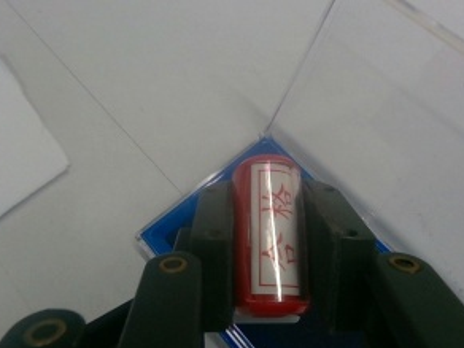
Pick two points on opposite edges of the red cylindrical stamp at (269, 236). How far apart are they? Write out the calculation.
Actual size ≈ 4.1 cm
Opposite edges: (267, 156), (272, 315)
Size in the image = √((272 − 267)² + (315 − 156)²) = 159 px
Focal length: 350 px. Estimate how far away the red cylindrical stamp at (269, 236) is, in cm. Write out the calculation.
Depth = focal length × actual size / size in the image = 350 × 4.1 / 159 = 9.0 cm
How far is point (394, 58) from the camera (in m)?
0.223
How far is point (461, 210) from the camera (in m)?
0.183
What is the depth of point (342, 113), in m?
0.206
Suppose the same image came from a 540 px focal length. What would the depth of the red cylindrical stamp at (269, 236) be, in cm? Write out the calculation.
Depth = focal length × actual size / size in the image = 540 × 4.1 / 159 = 13.9 cm
